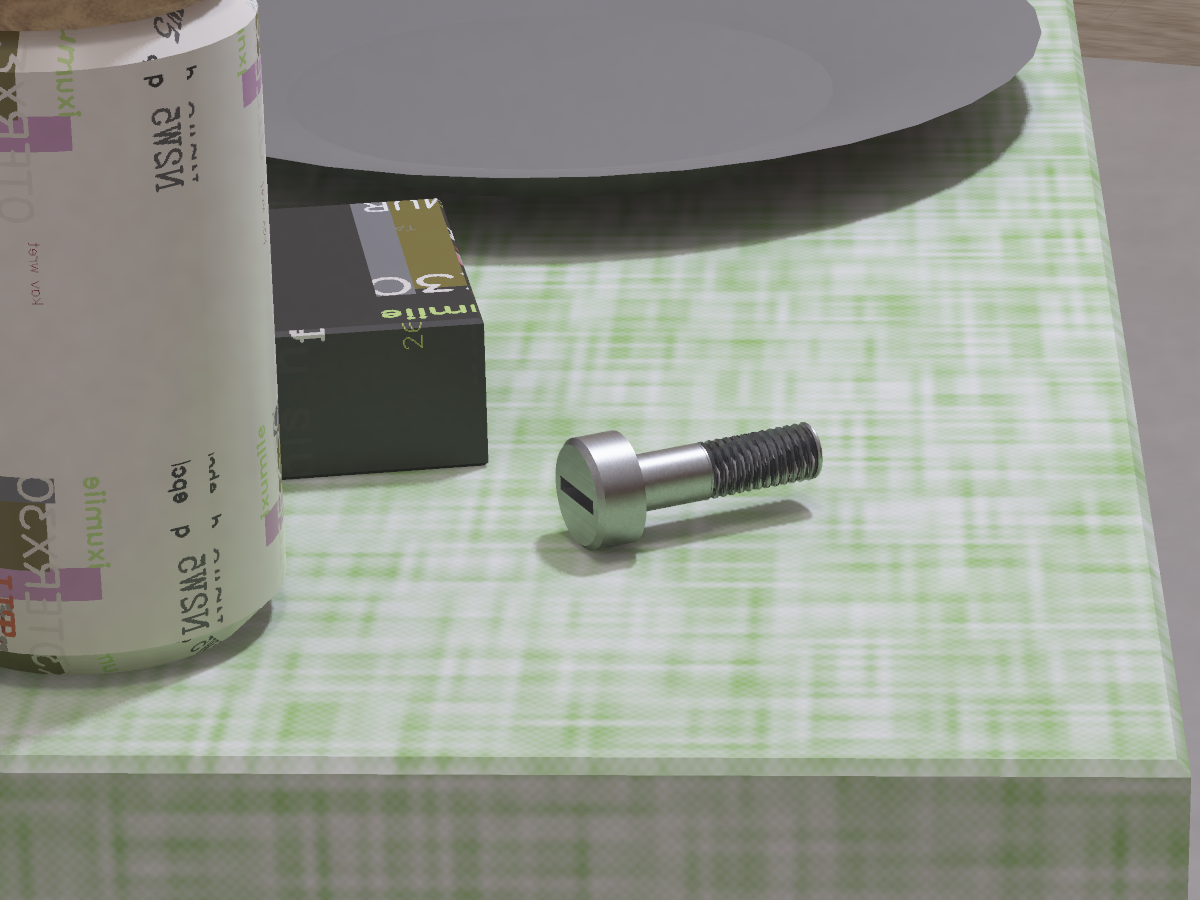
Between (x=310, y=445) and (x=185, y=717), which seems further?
(x=310, y=445)

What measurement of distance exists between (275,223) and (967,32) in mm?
212

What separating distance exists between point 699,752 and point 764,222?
249mm

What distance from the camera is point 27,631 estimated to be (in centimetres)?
70.9

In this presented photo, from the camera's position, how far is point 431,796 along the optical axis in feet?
2.255

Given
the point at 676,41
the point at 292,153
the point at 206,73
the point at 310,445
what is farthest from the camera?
the point at 676,41

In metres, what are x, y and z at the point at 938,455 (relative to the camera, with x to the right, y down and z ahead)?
(0.059, 0.001, 0.797)

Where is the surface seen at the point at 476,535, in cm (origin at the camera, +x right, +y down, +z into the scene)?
(-2.1, 1.4, 76.7)

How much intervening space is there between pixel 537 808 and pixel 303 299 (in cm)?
14.3

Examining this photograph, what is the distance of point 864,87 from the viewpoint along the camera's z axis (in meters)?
0.978

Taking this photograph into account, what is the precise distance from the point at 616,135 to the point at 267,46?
3.79 inches

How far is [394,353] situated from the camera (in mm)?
786

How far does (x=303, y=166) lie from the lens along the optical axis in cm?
95.8

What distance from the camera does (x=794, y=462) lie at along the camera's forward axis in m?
0.769

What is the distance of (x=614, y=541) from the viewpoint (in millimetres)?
755

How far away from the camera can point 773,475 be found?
76.8 centimetres

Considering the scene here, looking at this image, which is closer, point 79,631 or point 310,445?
point 79,631
